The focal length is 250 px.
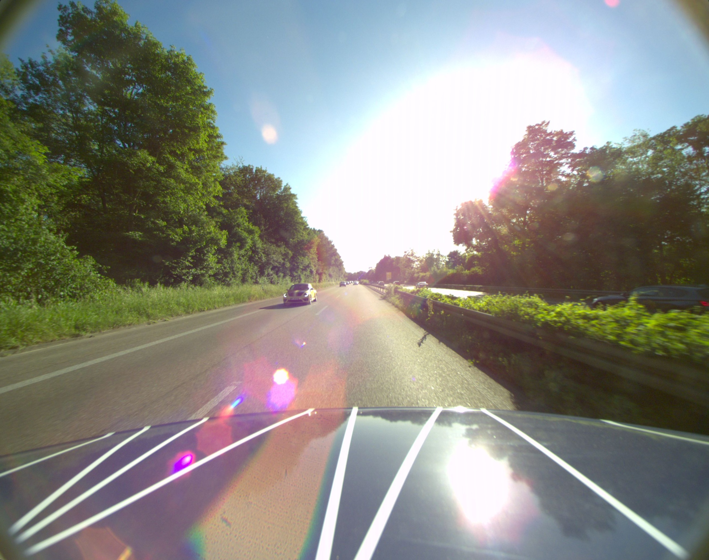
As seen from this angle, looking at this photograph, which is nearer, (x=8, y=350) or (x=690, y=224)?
(x=8, y=350)

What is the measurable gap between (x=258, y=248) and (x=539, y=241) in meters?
31.5

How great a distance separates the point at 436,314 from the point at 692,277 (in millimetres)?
19926

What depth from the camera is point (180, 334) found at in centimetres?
863

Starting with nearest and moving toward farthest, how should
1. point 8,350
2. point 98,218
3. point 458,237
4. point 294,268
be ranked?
point 8,350 < point 98,218 < point 458,237 < point 294,268

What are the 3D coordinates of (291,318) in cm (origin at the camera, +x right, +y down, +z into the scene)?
(-300, 167, 1153)

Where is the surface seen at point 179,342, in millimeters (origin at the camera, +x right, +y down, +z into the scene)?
(-5245, 1774, 7400)

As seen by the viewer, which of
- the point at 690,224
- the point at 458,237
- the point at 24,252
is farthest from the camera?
the point at 458,237

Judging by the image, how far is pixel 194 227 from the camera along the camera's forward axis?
2206 cm

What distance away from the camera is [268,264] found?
33890 millimetres

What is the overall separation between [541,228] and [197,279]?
2964 cm

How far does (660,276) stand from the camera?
16.7 m

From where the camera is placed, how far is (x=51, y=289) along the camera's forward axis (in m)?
10.3

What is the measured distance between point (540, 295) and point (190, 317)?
2685cm

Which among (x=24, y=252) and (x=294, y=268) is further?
(x=294, y=268)

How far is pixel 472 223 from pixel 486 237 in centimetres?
278

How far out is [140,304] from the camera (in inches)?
436

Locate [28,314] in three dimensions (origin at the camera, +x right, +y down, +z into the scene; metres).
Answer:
(-10.18, 0.98, 7.75)

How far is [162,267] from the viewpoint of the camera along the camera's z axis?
18618mm

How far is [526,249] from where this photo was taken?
27.3 meters

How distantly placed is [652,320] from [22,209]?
2384 cm

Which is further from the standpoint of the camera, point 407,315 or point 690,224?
point 690,224

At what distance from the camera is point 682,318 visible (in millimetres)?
8548
